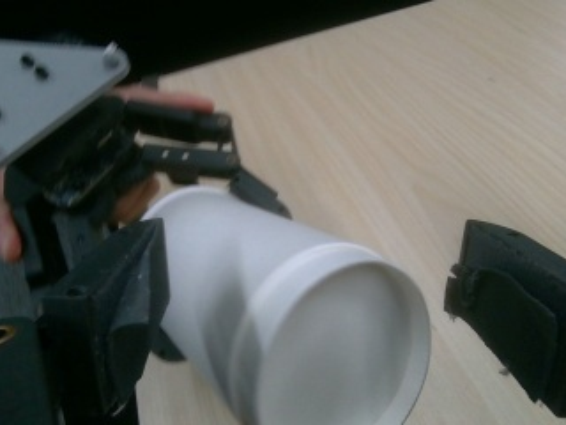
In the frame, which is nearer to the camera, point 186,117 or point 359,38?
point 186,117

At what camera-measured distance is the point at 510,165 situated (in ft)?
1.061

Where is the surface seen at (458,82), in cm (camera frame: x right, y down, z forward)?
(18.5, -13.7, 40.5)

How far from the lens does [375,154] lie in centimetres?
35.0

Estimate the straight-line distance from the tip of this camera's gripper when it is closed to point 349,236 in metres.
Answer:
0.190

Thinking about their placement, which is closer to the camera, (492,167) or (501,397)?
(501,397)

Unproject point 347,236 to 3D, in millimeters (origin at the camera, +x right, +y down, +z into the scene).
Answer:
(50, 18, 297)

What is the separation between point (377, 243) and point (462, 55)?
280 mm

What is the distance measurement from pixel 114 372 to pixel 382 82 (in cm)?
41.5

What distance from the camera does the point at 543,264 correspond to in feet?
0.241

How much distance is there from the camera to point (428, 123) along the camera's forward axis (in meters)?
0.369

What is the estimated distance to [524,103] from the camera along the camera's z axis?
37.2 centimetres

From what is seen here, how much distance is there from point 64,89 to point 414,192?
25.9 cm

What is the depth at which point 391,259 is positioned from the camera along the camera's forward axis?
280 millimetres

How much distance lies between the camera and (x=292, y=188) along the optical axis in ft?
1.097

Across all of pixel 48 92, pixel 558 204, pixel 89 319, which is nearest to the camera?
pixel 89 319

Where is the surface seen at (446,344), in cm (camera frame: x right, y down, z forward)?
(10.0, 8.1, 23.7)

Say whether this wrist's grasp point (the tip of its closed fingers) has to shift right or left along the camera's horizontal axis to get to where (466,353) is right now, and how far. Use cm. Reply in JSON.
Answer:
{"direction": "right", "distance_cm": 10.4}

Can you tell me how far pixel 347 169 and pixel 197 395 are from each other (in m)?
0.216

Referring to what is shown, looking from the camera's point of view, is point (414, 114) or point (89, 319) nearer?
point (89, 319)

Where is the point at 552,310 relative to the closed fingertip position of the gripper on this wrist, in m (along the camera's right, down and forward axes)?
(0.042, 0.011, -0.043)

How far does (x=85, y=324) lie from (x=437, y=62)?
18.21 inches

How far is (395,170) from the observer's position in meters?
0.334

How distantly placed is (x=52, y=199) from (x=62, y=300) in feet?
0.445

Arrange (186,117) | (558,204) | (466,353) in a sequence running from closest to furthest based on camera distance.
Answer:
(186,117), (466,353), (558,204)

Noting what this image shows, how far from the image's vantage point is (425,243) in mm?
285

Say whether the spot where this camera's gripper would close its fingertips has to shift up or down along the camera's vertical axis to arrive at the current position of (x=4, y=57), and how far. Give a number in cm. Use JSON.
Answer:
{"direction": "up", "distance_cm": 6.5}
